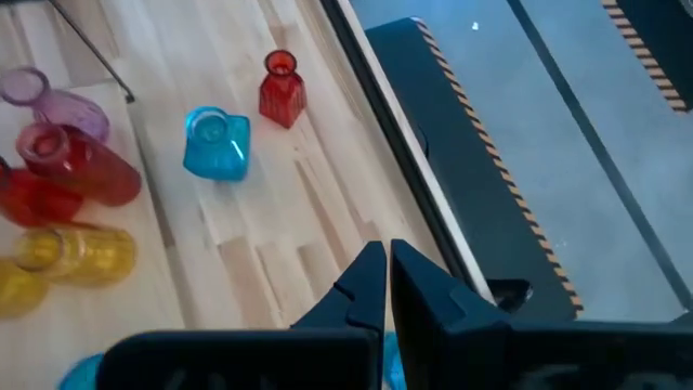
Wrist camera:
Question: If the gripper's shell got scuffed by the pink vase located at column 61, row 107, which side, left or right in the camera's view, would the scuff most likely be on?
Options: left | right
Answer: left

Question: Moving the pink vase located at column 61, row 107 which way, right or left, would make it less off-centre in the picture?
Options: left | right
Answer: right

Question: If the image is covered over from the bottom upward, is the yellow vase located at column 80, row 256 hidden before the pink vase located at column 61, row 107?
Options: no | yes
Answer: yes

